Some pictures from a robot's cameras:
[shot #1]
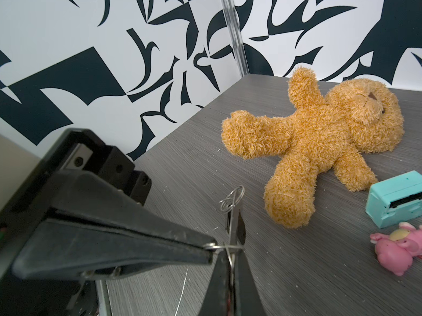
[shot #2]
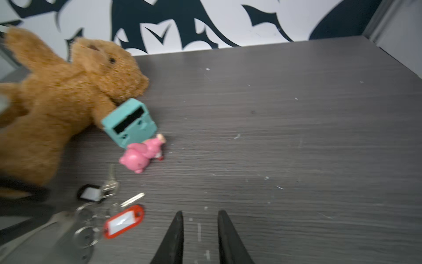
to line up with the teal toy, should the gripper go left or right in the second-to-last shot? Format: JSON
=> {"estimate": "right"}
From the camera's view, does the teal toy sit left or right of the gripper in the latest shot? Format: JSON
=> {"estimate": "left"}
